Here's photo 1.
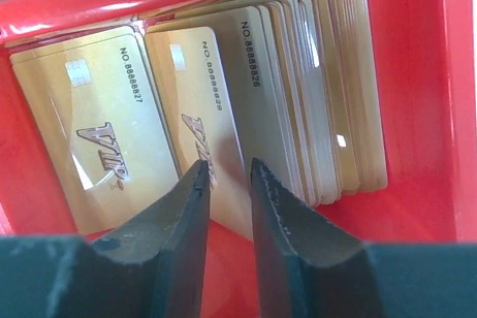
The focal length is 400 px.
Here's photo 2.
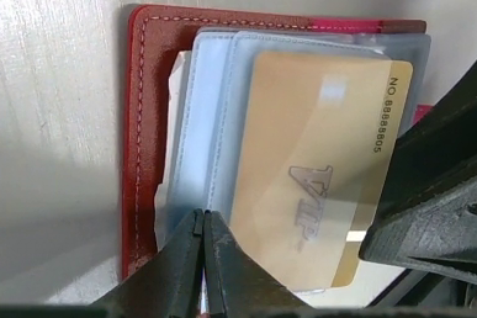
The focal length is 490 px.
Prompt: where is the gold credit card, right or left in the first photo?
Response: left

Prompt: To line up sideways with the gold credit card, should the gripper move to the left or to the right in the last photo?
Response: right

